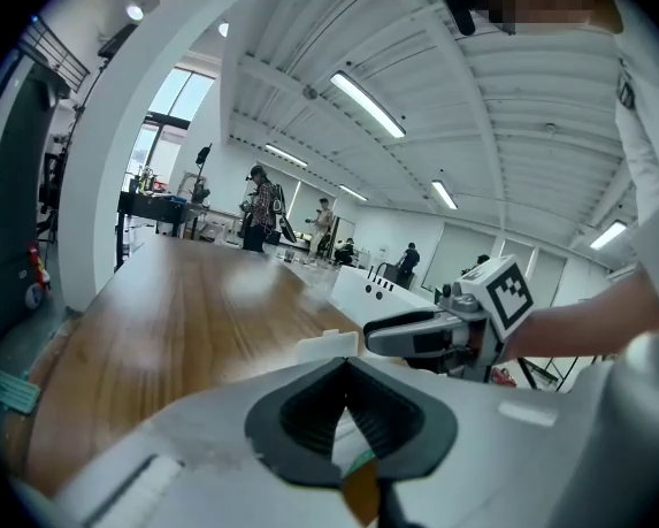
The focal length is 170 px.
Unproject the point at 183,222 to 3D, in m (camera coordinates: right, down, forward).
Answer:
(-1.123, -0.322, 1.113)

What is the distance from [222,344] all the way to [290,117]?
4.016 meters

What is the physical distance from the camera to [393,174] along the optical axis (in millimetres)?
3680

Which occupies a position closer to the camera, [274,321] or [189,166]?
[274,321]

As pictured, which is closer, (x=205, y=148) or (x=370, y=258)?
(x=205, y=148)

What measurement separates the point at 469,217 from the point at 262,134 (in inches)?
214.98

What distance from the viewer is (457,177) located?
2.661 m

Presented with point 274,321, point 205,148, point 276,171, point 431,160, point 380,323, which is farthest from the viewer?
point 276,171

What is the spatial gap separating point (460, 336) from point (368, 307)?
7.230 feet

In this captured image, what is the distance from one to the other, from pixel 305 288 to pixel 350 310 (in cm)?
197.8

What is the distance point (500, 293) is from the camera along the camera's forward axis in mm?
127

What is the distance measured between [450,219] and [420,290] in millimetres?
2152

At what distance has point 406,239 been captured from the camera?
4571 millimetres

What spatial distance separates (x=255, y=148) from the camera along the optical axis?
4.679 m

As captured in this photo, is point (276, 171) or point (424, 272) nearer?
point (424, 272)

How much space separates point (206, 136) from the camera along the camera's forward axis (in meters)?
3.922

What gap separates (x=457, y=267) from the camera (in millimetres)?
3908

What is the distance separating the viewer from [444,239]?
4.173 metres

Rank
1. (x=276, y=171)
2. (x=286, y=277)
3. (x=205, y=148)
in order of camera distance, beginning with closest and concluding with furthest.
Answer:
(x=286, y=277), (x=205, y=148), (x=276, y=171)

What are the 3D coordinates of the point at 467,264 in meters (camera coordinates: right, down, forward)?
(3.529, -0.019, 3.728)

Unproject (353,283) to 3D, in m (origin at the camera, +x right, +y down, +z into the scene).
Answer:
(0.353, 0.287, 2.510)

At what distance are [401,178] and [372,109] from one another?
201.2 centimetres

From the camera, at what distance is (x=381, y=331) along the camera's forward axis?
0.593ft
